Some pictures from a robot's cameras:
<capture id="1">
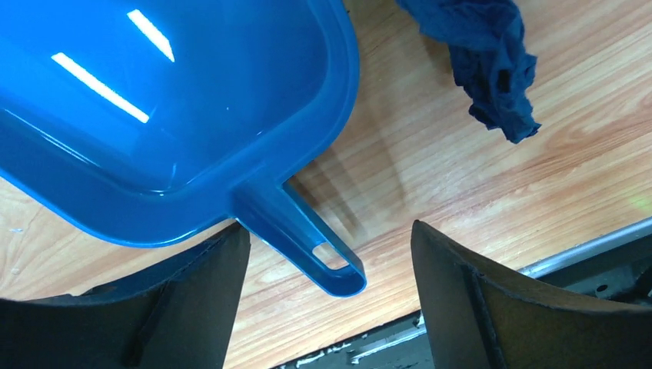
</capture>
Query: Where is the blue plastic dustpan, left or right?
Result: Left.
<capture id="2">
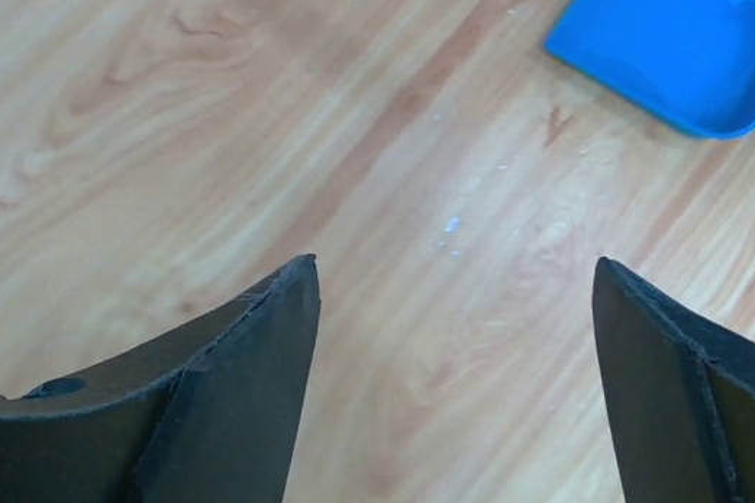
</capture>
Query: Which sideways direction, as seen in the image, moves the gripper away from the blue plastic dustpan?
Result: Left.
